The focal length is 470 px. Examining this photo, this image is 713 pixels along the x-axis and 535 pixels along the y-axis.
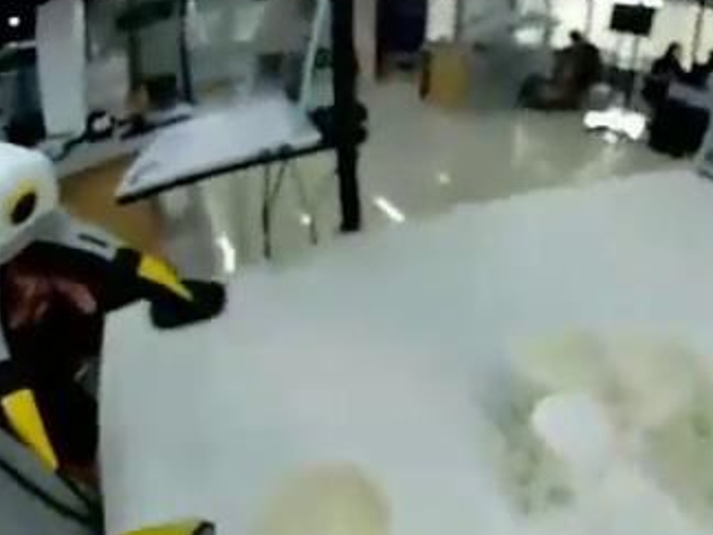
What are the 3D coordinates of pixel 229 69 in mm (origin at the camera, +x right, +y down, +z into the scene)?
(-1759, -2547, 5567)

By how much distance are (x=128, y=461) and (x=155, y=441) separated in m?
0.032

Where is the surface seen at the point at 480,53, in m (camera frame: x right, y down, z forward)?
(1.269, -2.484, 4.852)

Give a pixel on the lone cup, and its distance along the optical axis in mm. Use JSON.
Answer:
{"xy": [326, 529], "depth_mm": 201}

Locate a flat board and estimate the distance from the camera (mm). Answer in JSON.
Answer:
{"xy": [227, 144], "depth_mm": 612}

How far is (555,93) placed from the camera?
15.944ft

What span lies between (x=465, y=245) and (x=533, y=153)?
371.1 centimetres

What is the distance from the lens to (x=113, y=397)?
0.421m

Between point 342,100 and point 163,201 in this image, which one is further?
point 163,201

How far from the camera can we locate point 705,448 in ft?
0.747

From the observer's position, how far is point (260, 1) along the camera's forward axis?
5244mm

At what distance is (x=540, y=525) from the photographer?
10.21 inches

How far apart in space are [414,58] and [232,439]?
6.069 meters

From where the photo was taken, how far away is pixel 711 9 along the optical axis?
3539 millimetres

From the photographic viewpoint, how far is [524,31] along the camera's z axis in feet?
16.114

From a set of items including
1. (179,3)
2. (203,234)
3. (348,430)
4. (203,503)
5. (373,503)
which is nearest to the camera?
(373,503)

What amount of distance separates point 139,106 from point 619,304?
637.6 centimetres

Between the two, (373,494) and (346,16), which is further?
(346,16)

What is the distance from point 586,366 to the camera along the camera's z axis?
277 mm
